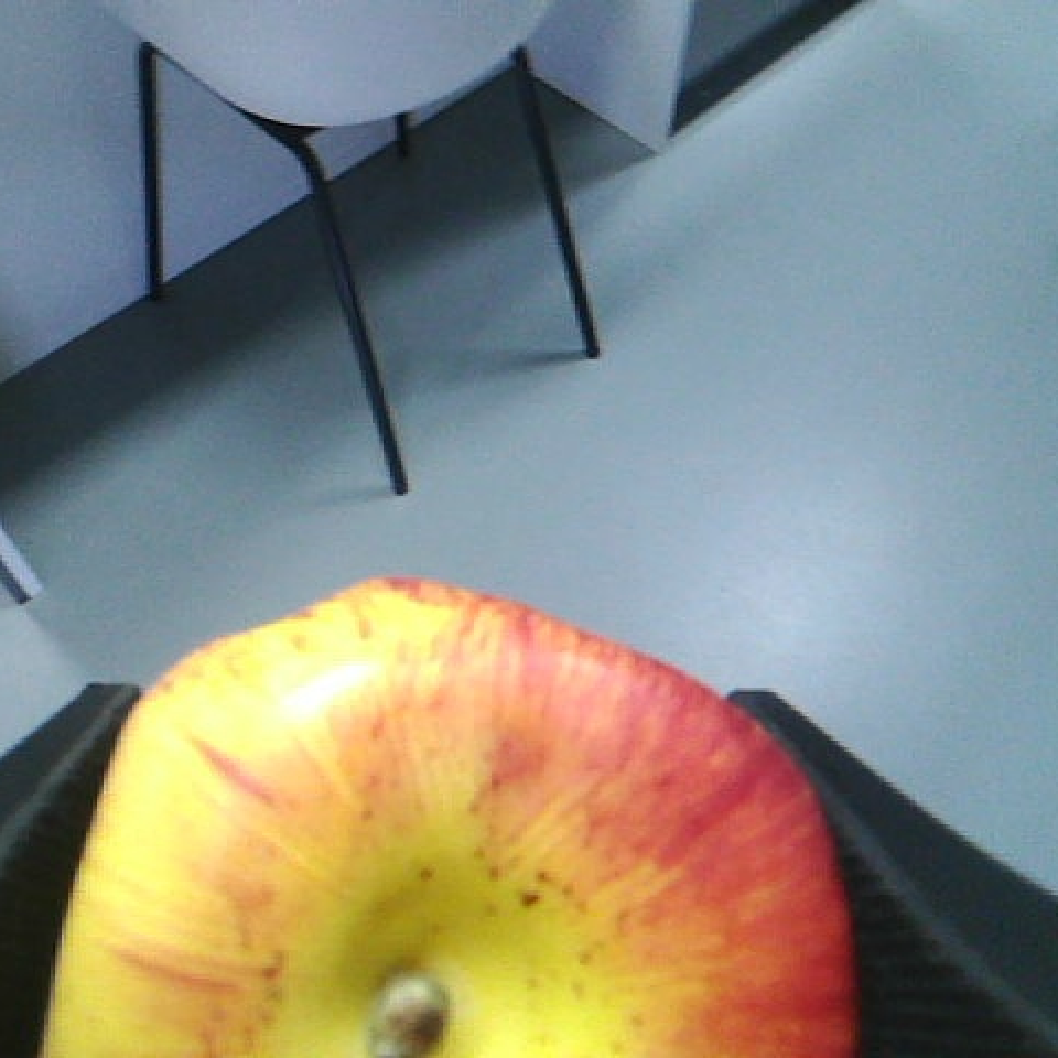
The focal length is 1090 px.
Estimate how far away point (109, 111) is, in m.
1.33
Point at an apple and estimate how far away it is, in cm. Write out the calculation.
Position in the image: (461, 816)
Opposite edges: (95, 818), (821, 818)
Size in the image = 821 - 95 = 726 px
Actual size ≈ 6.2 cm
Depth = focal length · actual size / size in the image = 1090 · 6.2 / 726 = 9.3 cm
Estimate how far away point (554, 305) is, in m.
1.59
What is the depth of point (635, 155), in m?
1.77
